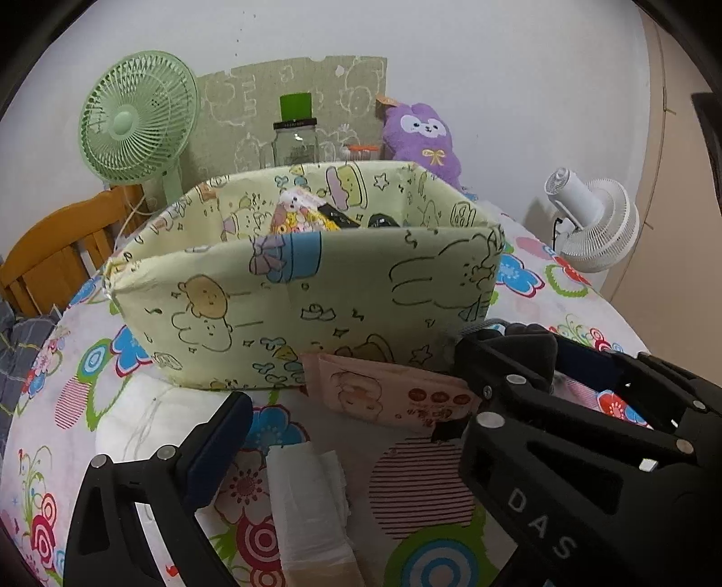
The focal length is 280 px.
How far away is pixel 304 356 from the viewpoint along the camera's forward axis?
13.5cm

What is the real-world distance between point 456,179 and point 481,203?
6.3 cm

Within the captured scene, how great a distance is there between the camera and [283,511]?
0.096 meters

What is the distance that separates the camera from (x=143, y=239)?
4.64 inches

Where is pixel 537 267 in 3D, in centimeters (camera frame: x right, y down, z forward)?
(19.9, -5.6, 27.2)

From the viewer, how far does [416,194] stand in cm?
20.1

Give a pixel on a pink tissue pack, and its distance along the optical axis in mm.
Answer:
(388,398), 127 mm

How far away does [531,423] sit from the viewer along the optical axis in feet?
0.203

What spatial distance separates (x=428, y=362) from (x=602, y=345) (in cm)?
18.0

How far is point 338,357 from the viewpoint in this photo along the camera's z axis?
0.431 feet

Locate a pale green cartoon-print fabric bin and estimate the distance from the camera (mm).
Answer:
(289, 312), 116 mm

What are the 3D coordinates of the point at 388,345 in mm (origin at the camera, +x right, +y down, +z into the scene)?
(12, 15, 140)

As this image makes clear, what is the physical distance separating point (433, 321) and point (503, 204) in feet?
2.261

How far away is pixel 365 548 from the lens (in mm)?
93

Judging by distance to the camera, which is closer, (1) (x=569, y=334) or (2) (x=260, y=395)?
(2) (x=260, y=395)

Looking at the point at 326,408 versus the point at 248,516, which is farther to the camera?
the point at 326,408

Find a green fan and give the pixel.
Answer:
[136,120]

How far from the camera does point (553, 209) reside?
673 millimetres

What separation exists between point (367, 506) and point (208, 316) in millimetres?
114

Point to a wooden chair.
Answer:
[59,253]

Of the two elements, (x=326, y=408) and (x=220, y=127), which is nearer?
(x=326, y=408)
